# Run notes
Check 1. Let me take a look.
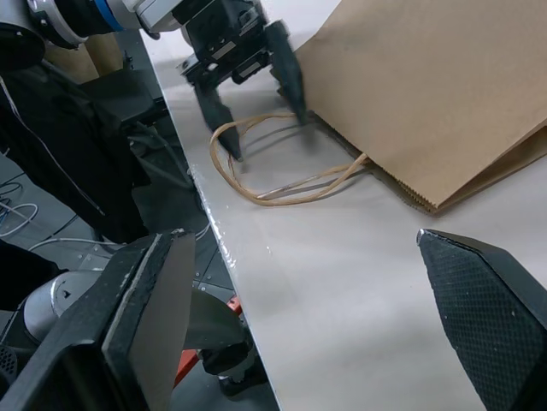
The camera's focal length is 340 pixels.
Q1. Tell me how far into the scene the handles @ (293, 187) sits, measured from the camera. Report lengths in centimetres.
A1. 23.4 centimetres.

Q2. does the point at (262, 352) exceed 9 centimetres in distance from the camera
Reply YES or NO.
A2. YES.

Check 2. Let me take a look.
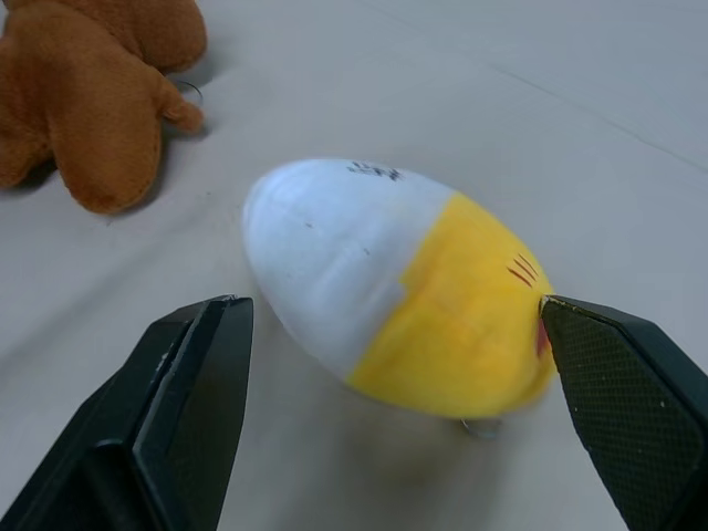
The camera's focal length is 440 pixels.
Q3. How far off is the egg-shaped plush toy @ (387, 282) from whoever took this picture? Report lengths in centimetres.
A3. 9.9 centimetres.

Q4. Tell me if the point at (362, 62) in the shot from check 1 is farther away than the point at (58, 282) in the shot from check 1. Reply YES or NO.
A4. NO.

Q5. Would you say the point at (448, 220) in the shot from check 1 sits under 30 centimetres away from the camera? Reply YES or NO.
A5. YES.

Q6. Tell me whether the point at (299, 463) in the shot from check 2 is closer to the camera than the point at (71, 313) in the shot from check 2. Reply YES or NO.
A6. YES.

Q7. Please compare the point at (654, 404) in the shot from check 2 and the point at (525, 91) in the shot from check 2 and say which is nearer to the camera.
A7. The point at (654, 404) in the shot from check 2.

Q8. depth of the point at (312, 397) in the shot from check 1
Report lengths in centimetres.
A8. 14.5 centimetres.

